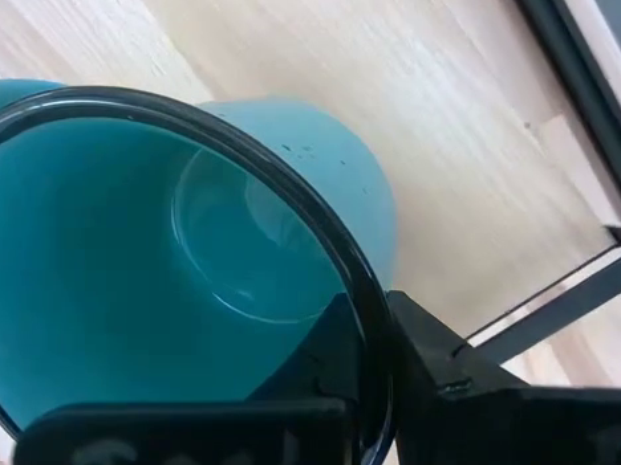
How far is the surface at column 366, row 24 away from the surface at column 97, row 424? 19.7 centimetres
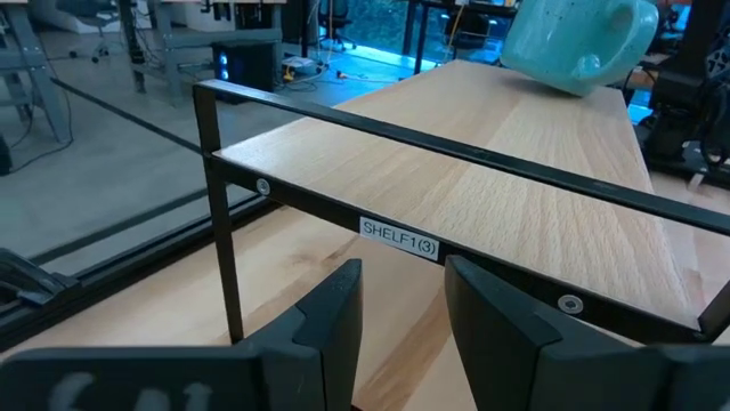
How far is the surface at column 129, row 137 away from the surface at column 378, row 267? 263.5 centimetres
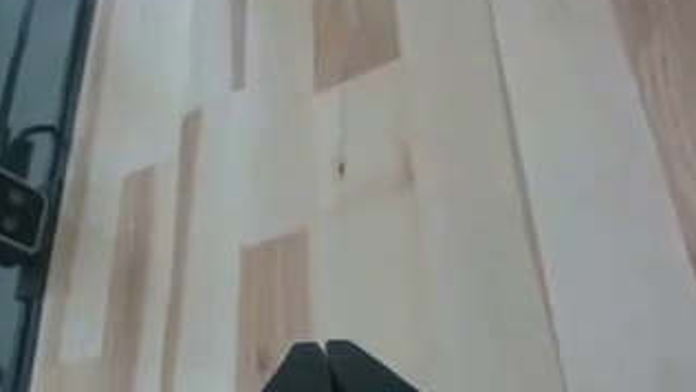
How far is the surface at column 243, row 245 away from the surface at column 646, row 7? 19.0 centimetres
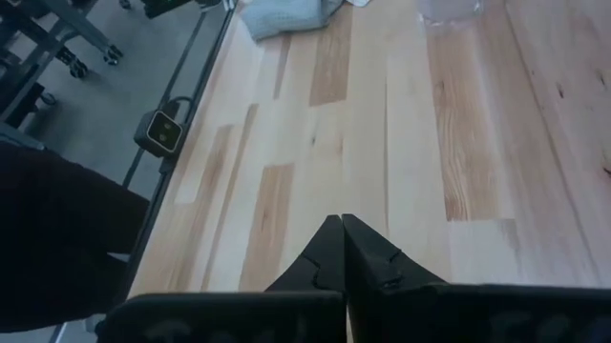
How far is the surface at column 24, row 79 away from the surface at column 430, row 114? 384.9 centimetres
